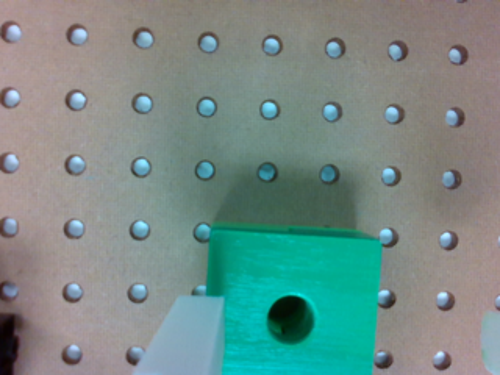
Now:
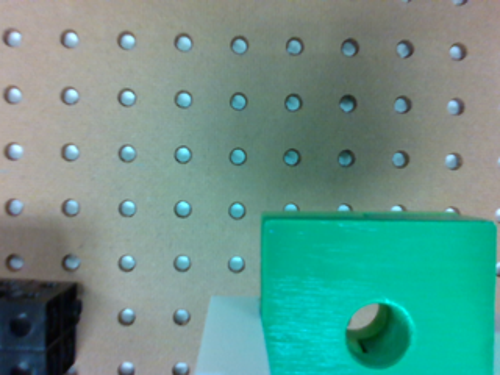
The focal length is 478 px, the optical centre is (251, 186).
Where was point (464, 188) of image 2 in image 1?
[464, 210]
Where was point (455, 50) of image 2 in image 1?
[455, 53]
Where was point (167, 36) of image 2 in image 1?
[125, 31]
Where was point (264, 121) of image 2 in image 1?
[236, 130]
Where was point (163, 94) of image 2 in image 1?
[118, 97]
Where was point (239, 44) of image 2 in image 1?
[208, 41]
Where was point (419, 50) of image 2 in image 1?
[414, 53]
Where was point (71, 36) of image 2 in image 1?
[12, 29]
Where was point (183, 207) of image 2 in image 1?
[140, 227]
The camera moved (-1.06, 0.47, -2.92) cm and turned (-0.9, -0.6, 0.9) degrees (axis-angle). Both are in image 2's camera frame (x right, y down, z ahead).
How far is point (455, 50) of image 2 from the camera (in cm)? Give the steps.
In image 1: (455, 53)
Lens distortion: small
Corrected for the turn = (455, 53) rotated by (0.9, 0.6, -0.9) degrees = (460, 41)
Parallax in y = 41 − 50 = -9 px, too small to triangulate
Depth ≈ 22.5 cm
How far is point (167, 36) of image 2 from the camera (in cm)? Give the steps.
In image 1: (125, 31)
Lens distortion: small
Corrected for the turn = (125, 31) rotated by (0.9, 0.6, -0.9) degrees = (127, 25)
Parallax in x = 127 − 167 = -40 px
Pixels from centre = 127 − 251 = -124 px
Depth = (focal length × move right − pixels from centre × move ahead) ÷ parallax = (478 × (-1.06) − (-124) × (-2.92)) ÷ (-40) = (-506.68 − 362.08) ÷ (-40) = -868.76 ÷ (-40) = 21.7 cm
